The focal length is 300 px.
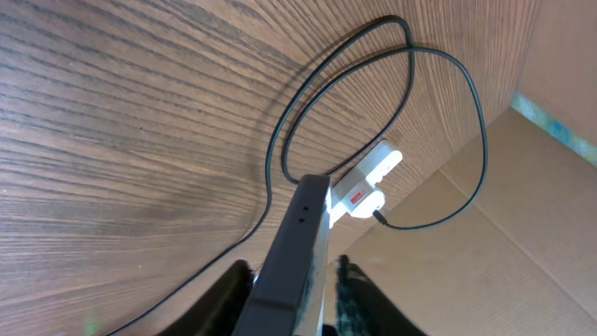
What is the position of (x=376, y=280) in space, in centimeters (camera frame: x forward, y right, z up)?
(77.4, 19.7, -28.6)

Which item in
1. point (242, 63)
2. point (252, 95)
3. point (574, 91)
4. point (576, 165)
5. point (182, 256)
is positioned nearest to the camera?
point (242, 63)

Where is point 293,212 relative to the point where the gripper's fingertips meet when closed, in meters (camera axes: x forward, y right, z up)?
(0.003, -0.001, 0.020)

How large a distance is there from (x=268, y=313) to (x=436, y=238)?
0.751 meters

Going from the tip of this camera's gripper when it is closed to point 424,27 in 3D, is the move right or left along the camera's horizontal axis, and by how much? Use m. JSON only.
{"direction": "right", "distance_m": 0.119}

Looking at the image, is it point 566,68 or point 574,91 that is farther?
point 574,91

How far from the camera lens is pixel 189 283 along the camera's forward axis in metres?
0.407

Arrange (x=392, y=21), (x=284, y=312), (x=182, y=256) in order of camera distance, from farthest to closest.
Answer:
(x=182, y=256) > (x=392, y=21) > (x=284, y=312)

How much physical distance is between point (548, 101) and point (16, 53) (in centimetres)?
73.2

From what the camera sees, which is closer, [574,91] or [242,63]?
[242,63]

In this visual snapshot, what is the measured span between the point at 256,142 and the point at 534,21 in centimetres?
44.0

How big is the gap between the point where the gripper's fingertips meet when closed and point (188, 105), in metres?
0.147

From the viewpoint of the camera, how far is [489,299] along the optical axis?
65.1 centimetres

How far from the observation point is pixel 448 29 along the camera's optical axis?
31.0 cm

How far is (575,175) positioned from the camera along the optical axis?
0.615 meters

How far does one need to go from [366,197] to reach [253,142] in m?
0.198

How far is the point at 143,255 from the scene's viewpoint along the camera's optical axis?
0.970ft

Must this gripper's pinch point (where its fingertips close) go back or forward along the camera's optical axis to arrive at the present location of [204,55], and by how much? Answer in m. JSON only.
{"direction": "forward", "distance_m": 0.085}

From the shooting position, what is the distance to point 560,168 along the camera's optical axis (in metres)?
0.629

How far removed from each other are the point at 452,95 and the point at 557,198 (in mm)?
391

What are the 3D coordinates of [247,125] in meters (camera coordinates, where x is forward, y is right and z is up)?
(0.246, -0.042, 0.035)

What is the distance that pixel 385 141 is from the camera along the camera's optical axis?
0.421 m

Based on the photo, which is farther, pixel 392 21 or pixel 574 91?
pixel 574 91

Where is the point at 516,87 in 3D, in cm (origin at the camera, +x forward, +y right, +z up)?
(61.0, 44.1, 16.5)

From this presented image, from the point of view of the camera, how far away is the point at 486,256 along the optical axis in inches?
26.25

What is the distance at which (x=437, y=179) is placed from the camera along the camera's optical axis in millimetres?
745

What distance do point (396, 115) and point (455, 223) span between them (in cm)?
45.1
